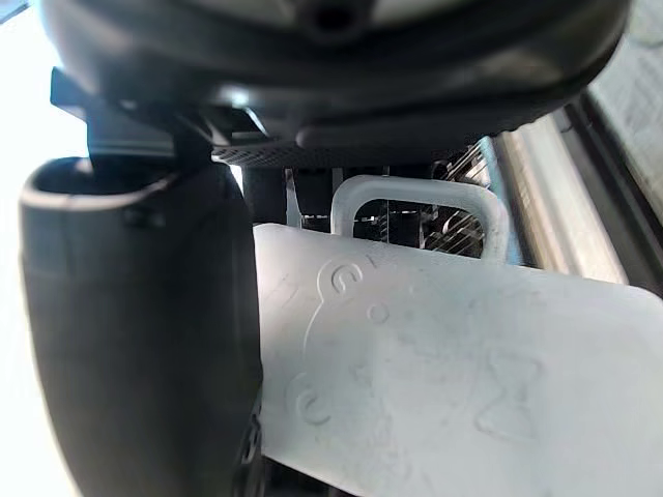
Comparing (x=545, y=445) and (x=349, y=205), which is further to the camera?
(x=349, y=205)

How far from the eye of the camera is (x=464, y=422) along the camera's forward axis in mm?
65

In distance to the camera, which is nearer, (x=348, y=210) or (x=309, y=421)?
(x=309, y=421)

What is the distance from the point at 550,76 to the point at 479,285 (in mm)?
48

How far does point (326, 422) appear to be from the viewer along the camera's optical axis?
0.069 metres

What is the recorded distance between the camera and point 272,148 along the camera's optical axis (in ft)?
0.237

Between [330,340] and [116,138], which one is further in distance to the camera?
[330,340]

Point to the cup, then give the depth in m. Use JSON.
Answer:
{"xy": [444, 352], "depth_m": 0.073}

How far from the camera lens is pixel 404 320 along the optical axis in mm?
78

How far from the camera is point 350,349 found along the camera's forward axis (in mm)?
76

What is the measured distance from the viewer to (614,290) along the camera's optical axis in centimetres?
7.7

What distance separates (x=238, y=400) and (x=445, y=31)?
71 millimetres

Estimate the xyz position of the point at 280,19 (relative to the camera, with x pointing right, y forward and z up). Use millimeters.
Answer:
(-7, 40, 30)

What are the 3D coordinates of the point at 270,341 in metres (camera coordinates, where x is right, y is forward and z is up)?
(-0.016, 0.079, -0.022)

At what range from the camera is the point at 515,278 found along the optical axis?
80mm

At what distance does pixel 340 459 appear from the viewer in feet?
0.214

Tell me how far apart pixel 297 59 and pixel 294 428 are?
0.231 ft

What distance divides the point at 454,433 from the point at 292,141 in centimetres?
6.9
